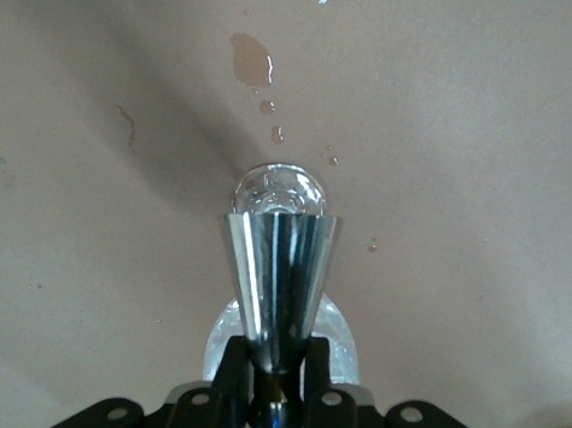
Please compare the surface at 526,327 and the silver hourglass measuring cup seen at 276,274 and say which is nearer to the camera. The silver hourglass measuring cup seen at 276,274.
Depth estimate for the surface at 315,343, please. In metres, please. Approximately 0.154m.
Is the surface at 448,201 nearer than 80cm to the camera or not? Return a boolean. True
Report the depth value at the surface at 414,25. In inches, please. Approximately 10.8in.
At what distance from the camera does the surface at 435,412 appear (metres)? Approximately 0.110m.
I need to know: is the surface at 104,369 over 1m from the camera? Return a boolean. False
